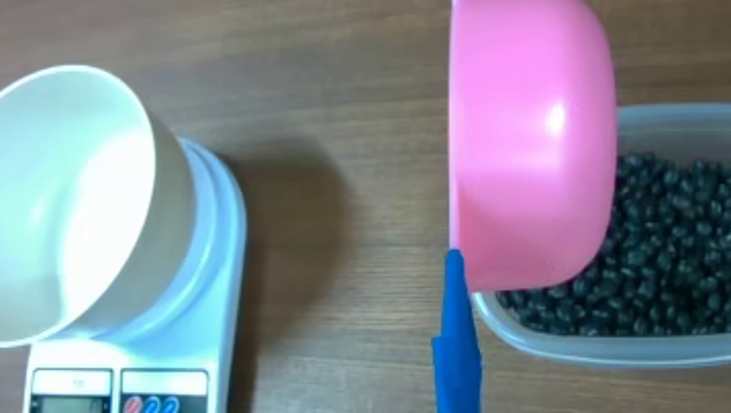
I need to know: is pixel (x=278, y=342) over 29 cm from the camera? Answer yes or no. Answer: Yes.
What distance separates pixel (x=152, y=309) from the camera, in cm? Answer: 43 cm.
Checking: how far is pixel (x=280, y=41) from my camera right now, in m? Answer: 0.51 m.
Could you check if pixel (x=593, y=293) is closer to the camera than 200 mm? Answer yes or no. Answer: No.
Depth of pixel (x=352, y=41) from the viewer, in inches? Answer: 19 in.
